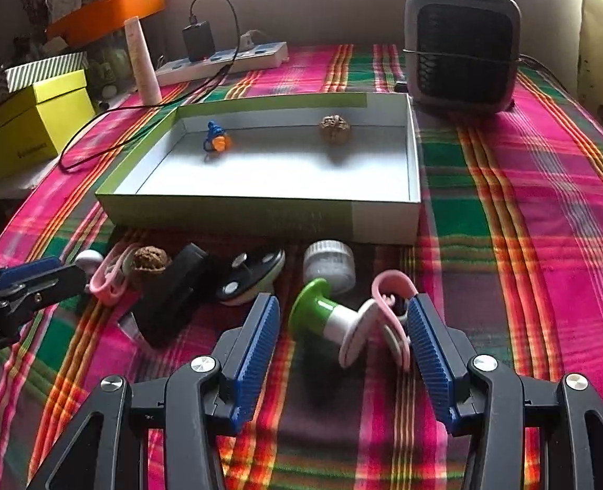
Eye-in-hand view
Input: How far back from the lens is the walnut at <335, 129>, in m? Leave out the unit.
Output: 0.253
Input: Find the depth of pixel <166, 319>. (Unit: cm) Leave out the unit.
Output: 16.0
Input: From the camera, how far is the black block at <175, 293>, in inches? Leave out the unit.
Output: 6.5
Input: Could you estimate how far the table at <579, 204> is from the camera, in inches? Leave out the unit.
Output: 7.1
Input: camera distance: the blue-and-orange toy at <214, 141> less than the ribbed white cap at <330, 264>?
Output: No
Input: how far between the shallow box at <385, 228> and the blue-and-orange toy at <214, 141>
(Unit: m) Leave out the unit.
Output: 0.184
